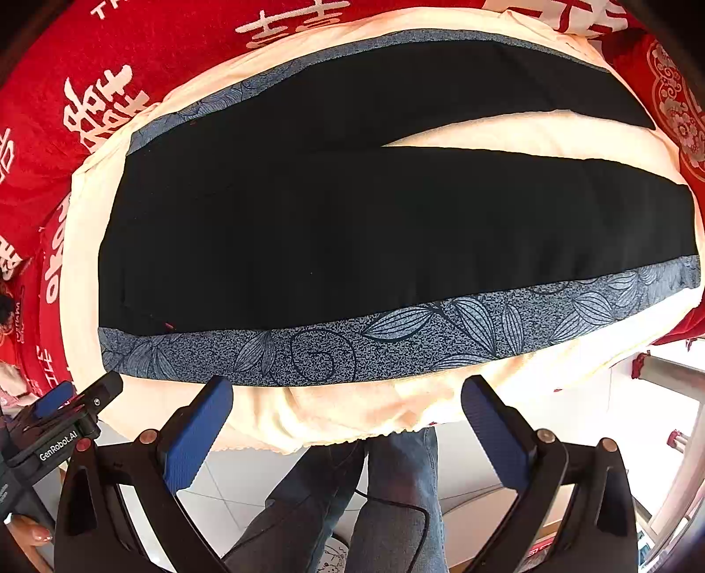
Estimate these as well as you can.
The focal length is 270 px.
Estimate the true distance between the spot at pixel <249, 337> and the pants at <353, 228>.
12 centimetres

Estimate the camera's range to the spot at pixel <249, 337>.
22 centimetres

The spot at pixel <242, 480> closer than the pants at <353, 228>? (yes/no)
no

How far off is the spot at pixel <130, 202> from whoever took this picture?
26 centimetres

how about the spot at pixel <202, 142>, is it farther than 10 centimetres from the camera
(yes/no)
yes

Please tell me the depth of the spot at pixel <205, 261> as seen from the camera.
23 centimetres

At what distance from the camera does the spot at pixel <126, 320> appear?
23 centimetres

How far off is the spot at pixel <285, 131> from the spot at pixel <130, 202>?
23 centimetres

